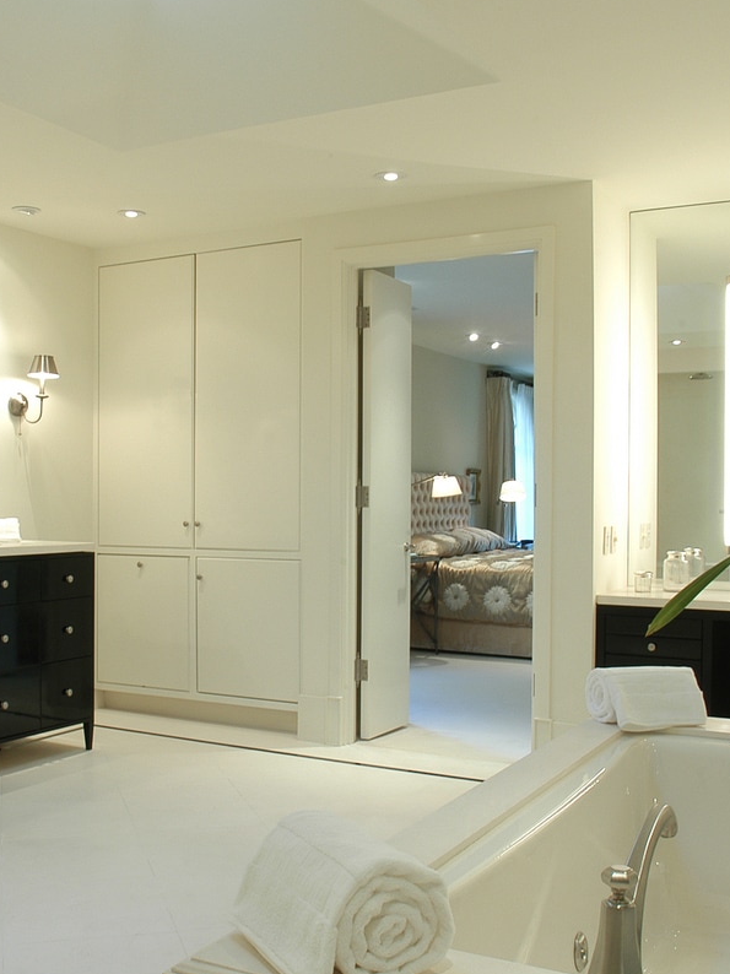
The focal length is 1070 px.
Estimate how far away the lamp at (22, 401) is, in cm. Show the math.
Endpoints: (45, 354), (21, 420)
True size: about 31.5 cm
Apparent size = sqrt((45 - 21)^2 + (420 - 354)^2) = 70 px
Distance = focal length * true size / apparent size = 1070 * 31.5 / 70 = 481.5 cm
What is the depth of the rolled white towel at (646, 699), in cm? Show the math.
Endpoints: (586, 701), (703, 696)
True size: about 31.3 cm
Apparent size = sqrt((703 - 586)^2 + (701 - 696)^2) = 117 px
Distance = focal length * true size / apparent size = 1070 * 31.3 / 117 = 286.2 cm
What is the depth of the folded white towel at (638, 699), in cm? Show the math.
Endpoints: (585, 702), (704, 699)
True size: about 31.6 cm
Apparent size = sqrt((704 - 585)^2 + (702 - 699)^2) = 119 px
Distance = focal length * true size / apparent size = 1070 * 31.6 / 119 = 284.1 cm
